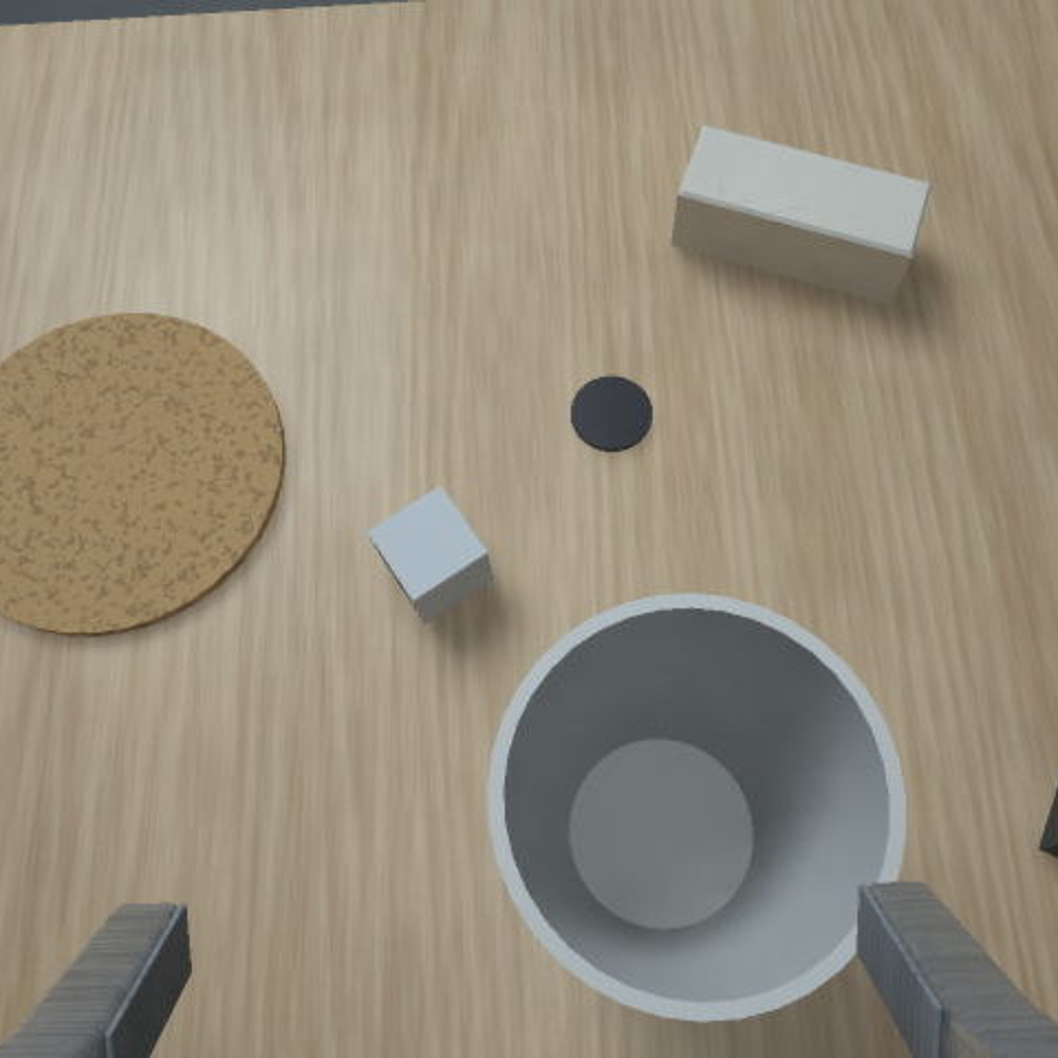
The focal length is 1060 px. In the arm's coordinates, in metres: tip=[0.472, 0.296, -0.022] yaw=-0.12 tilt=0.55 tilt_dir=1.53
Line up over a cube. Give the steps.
Cube: pixel (433, 554)
Where the gripper would land: (537, 926)
Gap right in the image ≈ -0.028 m
Gap up in the image ≈ 0.094 m
Image right, in the arm's axes = (cos(yaw), sin(yaw)) = (cos(-0.12), sin(-0.12)) = (0.993, -0.120)
Image up, in the arm's axes = (-sin(yaw), cos(yaw)) = (0.120, 0.993)
Move = gap right * image right + gap up * image up = -0.028 * (0.993, -0.120) + 0.094 * (0.120, 0.993) = (-0.017, 0.097) m
Target = tip + move = (0.472, 0.296) + (-0.017, 0.097) = (0.455, 0.393) m
Length of the move = sqrt((-0.017)^2 + 0.097^2) = 0.098 m
Lined up to begin with (within 0.02 m)? 0.098 >= 0.02, so no
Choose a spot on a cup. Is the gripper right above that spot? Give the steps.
Cup: pixel (695, 805)
Where the gripper would land: (537, 926)
Gap right in the image ≈ 0.039 m
Gap up in the image ≈ 0.029 m
Image right, in the arm's axes = (cos(yaw), sin(yaw)) = (cos(-0.12), sin(-0.12)) = (0.993, -0.120)
Image up, in the arm's axes = (-sin(yaw), cos(yaw)) = (0.120, 0.993)
Move = gap right * image right + gap up * image up = 0.039 * (0.993, -0.120) + 0.029 * (0.120, 0.993) = (0.042, 0.024) m
Target = tip + move = (0.472, 0.296) + (0.042, 0.024) = (0.514, 0.320) m
Length of the move = sqrt(0.042^2 + 0.024^2) = 0.048 m
Lined up (within 0.02 m)? 0.048 >= 0.02, so no
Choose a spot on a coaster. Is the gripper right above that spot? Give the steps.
Coaster: pixel (109, 474)
Where the gripper would land: (537, 926)
Gap right in the image ≈ -0.128 m
Gap up in the image ≈ 0.130 m
Image right, in the arm's axes = (cos(yaw), sin(yaw)) = (cos(-0.12), sin(-0.12)) = (0.993, -0.120)
Image up, in the arm's axes = (-sin(yaw), cos(yaw)) = (0.120, 0.993)
Move = gap right * image right + gap up * image up = -0.128 * (0.993, -0.120) + 0.130 * (0.120, 0.993) = (-0.112, 0.144) m
Target = tip + move = (0.472, 0.296) + (-0.112, 0.144) = (0.360, 0.440) m
Length of the move = sqrt((-0.112)^2 + 0.144^2) = 0.182 m
Lined up (within 0.02 m)? 0.182 >= 0.02, so no
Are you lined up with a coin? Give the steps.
Coin: pixel (611, 413)
Where the gripper would land: (537, 926)
Gap right in the image ≈ 0.022 m
Gap up in the image ≈ 0.146 m
Image right, in the arm's axes = (cos(yaw), sin(yaw)) = (cos(-0.12), sin(-0.12)) = (0.993, -0.120)
Image up, in the arm's axes = (-sin(yaw), cos(yaw)) = (0.120, 0.993)
Move = gap right * image right + gap up * image up = 0.022 * (0.993, -0.120) + 0.146 * (0.120, 0.993) = (0.039, 0.142) m
Target = tip + move = (0.472, 0.296) + (0.039, 0.142) = (0.511, 0.438) m
Length of the move = sqrt(0.039^2 + 0.142^2) = 0.147 m
Lined up (within 0.02 m)? 0.147 >= 0.02, so no
